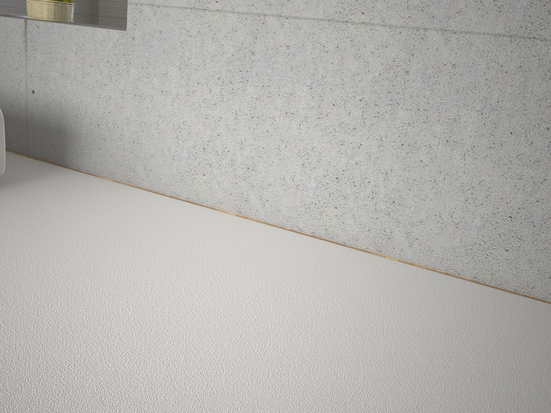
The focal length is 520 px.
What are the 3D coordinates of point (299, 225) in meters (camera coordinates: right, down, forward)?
(0.14, 0.11, 3.02)

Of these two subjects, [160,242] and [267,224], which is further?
[267,224]

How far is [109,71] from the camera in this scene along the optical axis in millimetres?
3390

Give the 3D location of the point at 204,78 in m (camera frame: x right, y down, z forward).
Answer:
(-0.42, -0.77, 3.07)

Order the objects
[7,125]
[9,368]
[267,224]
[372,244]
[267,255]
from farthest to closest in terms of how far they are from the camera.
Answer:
[7,125], [267,224], [372,244], [267,255], [9,368]

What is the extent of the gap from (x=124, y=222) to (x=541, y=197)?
211 centimetres

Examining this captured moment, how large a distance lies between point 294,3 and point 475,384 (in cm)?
199

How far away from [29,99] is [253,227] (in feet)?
6.81

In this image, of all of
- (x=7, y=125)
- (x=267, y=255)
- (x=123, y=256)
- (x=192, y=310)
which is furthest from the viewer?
(x=7, y=125)

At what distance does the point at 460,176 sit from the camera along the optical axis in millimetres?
2553

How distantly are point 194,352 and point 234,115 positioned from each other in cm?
159

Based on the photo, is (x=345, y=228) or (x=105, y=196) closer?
(x=345, y=228)

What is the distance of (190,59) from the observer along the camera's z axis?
3085 millimetres

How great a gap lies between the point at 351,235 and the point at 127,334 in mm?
1404

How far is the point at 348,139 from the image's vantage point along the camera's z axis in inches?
109

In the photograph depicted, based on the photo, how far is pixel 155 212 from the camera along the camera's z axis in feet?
10.2

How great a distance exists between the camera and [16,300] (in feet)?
6.65

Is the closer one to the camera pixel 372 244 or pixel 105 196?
pixel 372 244

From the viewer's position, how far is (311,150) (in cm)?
287

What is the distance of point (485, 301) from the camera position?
245 centimetres

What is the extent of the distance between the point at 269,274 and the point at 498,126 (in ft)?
4.17

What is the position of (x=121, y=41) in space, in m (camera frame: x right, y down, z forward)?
(-0.99, -1.06, 3.28)

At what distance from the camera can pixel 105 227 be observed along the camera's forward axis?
280 centimetres
